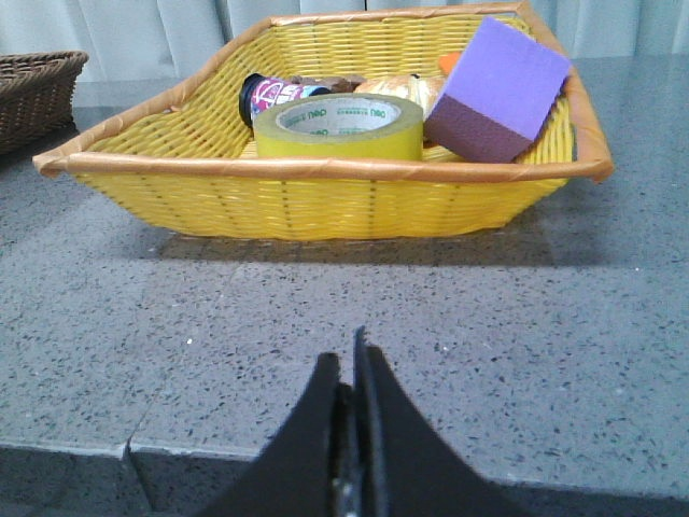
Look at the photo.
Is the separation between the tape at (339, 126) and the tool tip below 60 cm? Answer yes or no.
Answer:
Yes
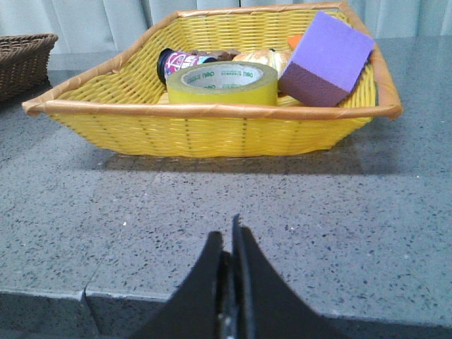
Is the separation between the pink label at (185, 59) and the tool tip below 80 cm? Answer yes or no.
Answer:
Yes
